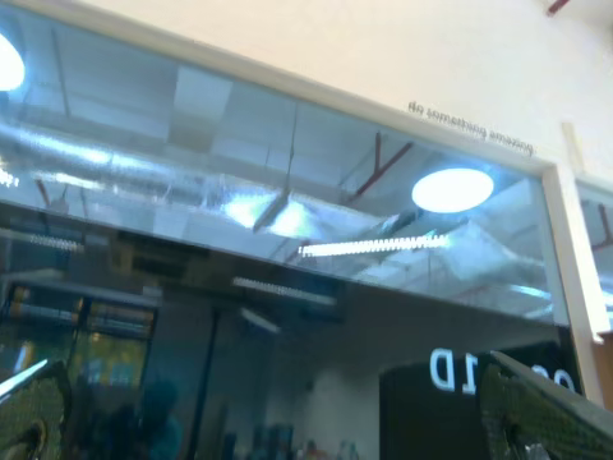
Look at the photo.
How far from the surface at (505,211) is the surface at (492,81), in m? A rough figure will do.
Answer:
I'd say 0.4 m.
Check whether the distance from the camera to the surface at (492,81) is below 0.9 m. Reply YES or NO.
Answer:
NO
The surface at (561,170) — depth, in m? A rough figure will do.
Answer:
Approximately 1.2 m.
